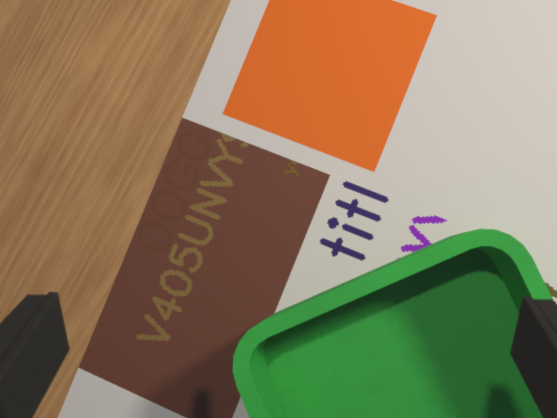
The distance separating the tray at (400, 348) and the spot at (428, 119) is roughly 3.9 inches.
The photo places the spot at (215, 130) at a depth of 10.1 inches.
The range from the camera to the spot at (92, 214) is 10.4 inches.
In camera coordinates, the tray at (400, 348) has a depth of 9.3 inches.
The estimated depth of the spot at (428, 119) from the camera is 9.6 inches.
